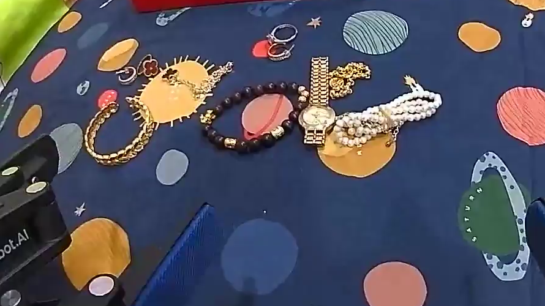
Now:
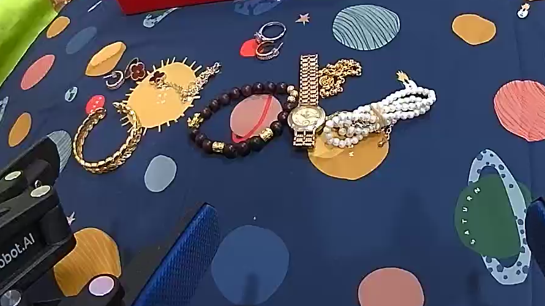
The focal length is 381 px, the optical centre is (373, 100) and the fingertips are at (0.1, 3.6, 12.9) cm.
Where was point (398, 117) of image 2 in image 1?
[405, 118]
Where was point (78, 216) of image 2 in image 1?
[89, 207]
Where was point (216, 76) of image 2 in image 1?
[228, 75]
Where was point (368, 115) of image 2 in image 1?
[377, 116]
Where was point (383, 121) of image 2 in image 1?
[390, 122]
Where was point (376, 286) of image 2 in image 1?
[381, 279]
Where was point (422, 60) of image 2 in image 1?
[429, 65]
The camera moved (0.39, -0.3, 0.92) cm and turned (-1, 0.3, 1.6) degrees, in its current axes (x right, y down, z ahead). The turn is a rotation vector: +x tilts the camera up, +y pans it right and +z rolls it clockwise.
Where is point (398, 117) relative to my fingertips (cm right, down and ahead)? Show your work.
Same point in image 1: (405, 118)
Lens distortion: small
Without the rotation = (405, 118) rotated by (1, -0.3, -1.6) degrees = (403, 110)
Shift in y = 110 - 117 = -7 px, too small to triangulate
Estimated depth ≈ 22.0 cm
Right of the camera = (x - centre x) × depth / focal length = (398 - 373) × 22.0 / 381 = 1.4 cm
Down from the camera = (y - centre y) × depth / focal length = (117 - 100) × 22.0 / 381 = 1.0 cm
Offset = (right, down, depth) - fingertips = (1.4, 1.0, 22.0) - (0.1, 3.6, 12.9) = (1.3, -2.6, 9.1) cm
Would closing now pinch that exact spot? no
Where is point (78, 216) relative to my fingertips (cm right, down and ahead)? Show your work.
Same point in image 1: (89, 207)
Lens distortion: too large to triangulate
Estimated depth ≈ 18.1 cm
Right of the camera ≈ -18.9 cm
Down from the camera ≈ 7.5 cm
Offset = (right, down, depth) - fingertips = (-18.9, 7.5, 18.1) - (0.1, 3.6, 12.9) = (-19.0, 3.9, 5.2) cm
Would closing now pinch that exact spot? no
